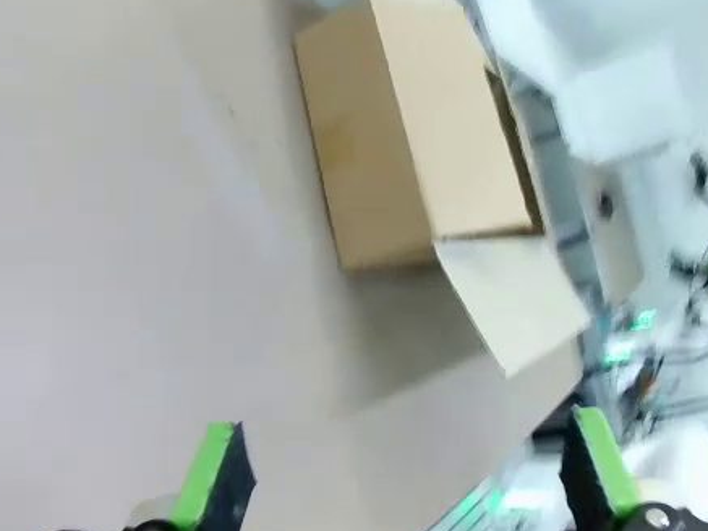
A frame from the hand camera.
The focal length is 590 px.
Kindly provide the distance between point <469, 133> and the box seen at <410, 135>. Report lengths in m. Around 0.128 metres.
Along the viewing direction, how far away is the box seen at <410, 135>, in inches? Approximately 19.7 inches.
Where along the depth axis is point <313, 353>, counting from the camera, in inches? Its depth is about 19.3 inches.
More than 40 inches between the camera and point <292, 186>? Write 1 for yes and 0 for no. 0
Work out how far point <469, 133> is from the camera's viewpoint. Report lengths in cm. Around 60.2 centimetres.
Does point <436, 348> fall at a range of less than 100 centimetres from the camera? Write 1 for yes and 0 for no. 1
